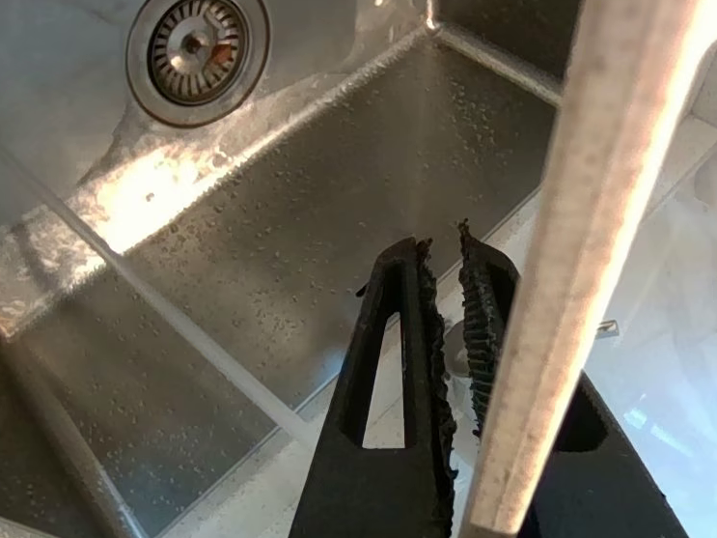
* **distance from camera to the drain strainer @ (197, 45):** 45.8 cm.
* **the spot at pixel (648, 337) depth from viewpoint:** 53.3 cm.
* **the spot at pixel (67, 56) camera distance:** 39.6 cm.
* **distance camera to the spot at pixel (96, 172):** 45.6 cm.
